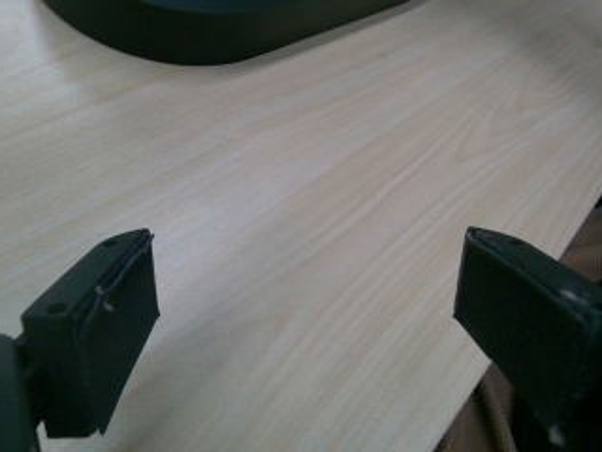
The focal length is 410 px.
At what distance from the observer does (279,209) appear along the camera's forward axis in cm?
17.6

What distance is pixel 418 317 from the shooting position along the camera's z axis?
0.175m

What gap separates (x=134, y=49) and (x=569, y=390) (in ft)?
0.661

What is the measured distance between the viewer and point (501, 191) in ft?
0.762

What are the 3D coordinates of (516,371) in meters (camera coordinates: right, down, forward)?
(0.042, 0.029, 0.083)

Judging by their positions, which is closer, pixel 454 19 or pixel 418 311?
pixel 418 311

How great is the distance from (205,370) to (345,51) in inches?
7.79

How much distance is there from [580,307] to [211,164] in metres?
0.141

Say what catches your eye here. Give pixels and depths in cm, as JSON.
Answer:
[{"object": "table", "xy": [292, 168], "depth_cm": 19.0}]

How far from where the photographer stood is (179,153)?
17.2cm

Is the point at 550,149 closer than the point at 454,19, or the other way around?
the point at 550,149

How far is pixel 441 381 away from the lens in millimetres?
164

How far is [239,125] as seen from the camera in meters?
0.191

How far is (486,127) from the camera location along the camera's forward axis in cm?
25.7

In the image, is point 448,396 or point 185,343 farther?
point 448,396

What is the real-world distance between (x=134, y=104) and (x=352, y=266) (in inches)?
4.70

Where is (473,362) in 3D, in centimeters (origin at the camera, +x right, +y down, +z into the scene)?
(7.0, 5.6, 17.4)

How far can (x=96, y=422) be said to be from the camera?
0.067 meters
